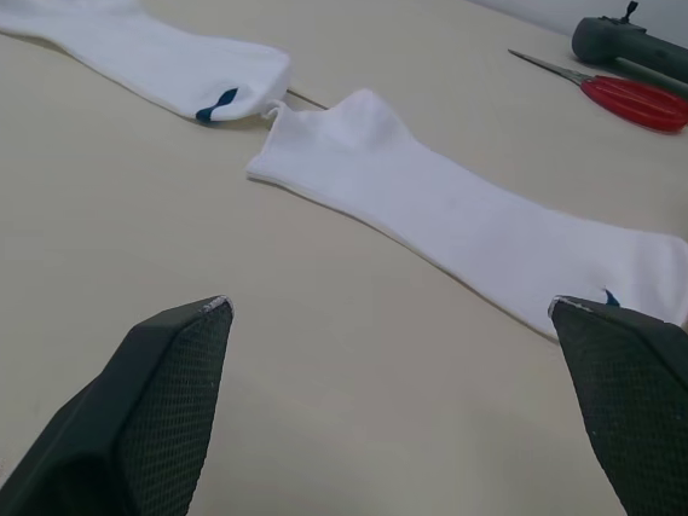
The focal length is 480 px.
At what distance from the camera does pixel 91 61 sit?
27.8cm

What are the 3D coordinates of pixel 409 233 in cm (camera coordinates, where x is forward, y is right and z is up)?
(21.5, 3.0, 1.1)

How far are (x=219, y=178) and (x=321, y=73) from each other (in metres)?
0.151

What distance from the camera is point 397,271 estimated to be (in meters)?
0.196

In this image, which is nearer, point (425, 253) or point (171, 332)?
point (171, 332)

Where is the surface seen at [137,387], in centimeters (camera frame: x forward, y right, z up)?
(6.2, -2.7, -1.7)

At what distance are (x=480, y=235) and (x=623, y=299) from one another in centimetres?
6.6

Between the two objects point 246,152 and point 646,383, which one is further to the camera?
point 246,152

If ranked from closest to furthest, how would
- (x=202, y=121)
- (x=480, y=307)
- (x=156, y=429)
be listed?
(x=156, y=429), (x=480, y=307), (x=202, y=121)

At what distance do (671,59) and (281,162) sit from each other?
1.293 feet

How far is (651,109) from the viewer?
1.223 ft

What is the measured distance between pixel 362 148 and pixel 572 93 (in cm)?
26.2

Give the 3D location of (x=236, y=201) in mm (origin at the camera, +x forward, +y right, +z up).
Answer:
(209, -47, 25)

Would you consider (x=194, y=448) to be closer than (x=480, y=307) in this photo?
Yes

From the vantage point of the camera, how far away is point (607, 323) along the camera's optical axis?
3.11 inches

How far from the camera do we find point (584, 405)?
0.286ft

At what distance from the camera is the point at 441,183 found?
250mm

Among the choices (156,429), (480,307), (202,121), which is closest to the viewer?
(156,429)

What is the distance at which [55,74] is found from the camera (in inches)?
10.37

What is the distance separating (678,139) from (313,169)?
0.327 m

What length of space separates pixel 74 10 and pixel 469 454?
37.6 cm

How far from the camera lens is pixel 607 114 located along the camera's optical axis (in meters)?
0.390

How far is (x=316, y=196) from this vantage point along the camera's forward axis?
220mm
